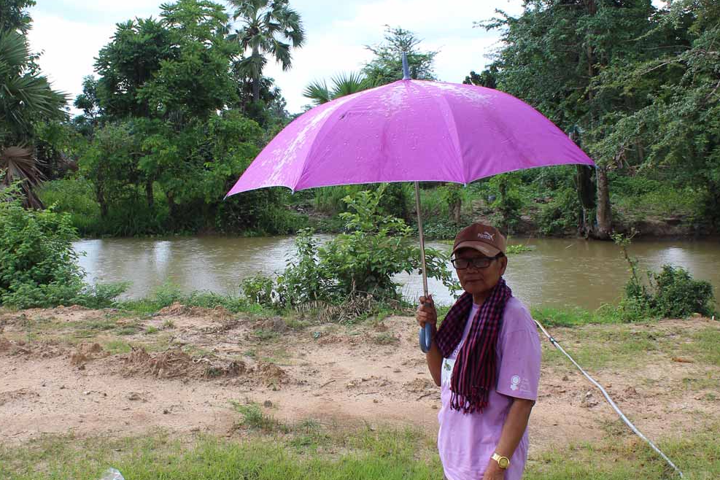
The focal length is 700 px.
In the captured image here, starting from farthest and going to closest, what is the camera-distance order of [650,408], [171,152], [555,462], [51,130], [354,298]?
[171,152], [51,130], [354,298], [650,408], [555,462]

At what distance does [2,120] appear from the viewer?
566 inches

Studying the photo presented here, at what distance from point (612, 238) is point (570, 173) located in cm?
317

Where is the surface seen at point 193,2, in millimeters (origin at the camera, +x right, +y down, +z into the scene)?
(-5261, -7469, 22271)

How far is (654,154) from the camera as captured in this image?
1080 centimetres

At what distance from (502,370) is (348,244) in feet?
22.9

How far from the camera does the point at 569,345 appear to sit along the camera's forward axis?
6.94m

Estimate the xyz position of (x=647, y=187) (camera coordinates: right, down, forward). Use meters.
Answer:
(8.81, -1.61, 22.08)

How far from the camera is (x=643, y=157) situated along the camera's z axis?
14.5 meters

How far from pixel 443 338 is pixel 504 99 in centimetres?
105

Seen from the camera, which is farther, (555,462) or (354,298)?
(354,298)

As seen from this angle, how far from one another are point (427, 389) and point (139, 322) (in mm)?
3889

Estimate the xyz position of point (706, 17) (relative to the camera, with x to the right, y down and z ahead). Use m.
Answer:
(4.98, -3.20, 10.48)

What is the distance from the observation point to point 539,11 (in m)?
18.8

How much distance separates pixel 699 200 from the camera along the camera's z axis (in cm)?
2026

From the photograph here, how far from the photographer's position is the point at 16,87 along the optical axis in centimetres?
1423

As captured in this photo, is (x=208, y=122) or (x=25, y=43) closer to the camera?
(x=25, y=43)

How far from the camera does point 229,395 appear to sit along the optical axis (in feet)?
17.3

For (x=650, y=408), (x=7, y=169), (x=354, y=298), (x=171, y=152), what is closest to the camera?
(x=650, y=408)

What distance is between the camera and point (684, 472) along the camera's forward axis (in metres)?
3.86

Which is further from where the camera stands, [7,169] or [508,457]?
[7,169]

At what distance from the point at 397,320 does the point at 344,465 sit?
416 centimetres

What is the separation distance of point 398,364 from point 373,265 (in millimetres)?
2781
